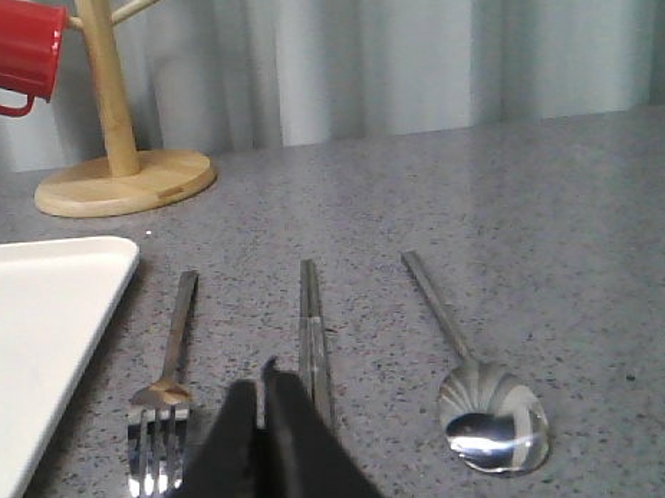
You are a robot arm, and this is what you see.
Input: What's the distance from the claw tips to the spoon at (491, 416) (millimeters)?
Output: Approx. 170mm
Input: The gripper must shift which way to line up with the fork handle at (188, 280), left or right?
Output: Left
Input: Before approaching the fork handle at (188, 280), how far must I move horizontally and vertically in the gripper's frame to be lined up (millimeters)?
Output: Left 42mm, down 95mm
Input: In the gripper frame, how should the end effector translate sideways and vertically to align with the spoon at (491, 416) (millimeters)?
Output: Right 83mm, down 82mm
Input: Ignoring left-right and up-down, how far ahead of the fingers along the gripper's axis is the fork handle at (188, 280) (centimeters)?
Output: Approx. 27cm
